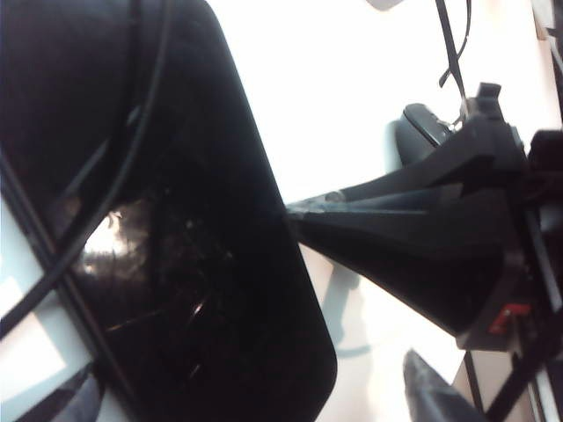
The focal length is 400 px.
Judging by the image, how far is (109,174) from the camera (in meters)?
0.106

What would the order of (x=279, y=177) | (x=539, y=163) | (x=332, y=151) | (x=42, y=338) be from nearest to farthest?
(x=42, y=338) → (x=539, y=163) → (x=279, y=177) → (x=332, y=151)

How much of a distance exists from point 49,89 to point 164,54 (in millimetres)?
36

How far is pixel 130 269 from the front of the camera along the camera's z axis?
10.8 cm

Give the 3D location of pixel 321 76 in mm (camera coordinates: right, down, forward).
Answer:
(16, -66, 195)

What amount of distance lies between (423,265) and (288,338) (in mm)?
56

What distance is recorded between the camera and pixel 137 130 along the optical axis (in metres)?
0.113

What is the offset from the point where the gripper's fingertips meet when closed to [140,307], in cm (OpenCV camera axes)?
(-3.1, -1.2, 1.4)

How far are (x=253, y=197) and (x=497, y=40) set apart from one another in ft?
1.595

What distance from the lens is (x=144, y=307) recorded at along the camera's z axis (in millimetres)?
109

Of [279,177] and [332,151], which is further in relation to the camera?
[332,151]

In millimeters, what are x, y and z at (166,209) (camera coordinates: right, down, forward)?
(-36, -1, 117)

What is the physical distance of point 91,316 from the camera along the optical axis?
99 millimetres

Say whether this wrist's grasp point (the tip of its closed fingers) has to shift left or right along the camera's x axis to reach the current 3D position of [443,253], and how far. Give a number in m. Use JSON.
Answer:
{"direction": "right", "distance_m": 0.058}

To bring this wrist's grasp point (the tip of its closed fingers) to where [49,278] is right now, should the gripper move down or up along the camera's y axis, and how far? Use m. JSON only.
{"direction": "up", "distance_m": 0.022}

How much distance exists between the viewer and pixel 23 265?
0.305 feet

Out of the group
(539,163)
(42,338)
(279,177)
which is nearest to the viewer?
(42,338)

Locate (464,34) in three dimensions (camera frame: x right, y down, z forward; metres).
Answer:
(0.167, -0.170, 0.384)

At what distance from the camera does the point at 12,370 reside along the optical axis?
89 millimetres

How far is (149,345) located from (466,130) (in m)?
0.127

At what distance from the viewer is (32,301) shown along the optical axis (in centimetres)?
9.2

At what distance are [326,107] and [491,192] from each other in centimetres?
9.5

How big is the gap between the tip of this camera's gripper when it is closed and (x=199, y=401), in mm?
34

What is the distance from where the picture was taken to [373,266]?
14.5cm

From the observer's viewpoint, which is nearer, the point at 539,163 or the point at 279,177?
the point at 539,163

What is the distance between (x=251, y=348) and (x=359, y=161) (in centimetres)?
12.2
